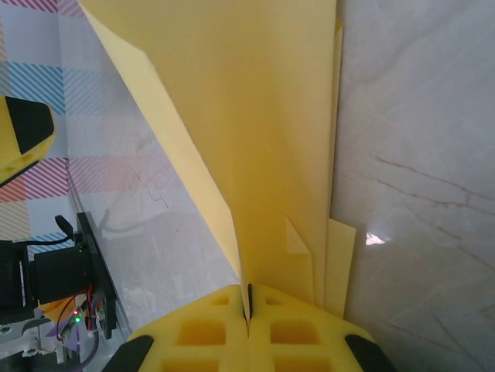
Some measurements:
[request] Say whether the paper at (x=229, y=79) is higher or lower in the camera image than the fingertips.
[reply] higher
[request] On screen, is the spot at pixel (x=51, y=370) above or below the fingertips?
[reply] below
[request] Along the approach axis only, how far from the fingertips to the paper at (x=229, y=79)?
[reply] roughly 1.8 cm
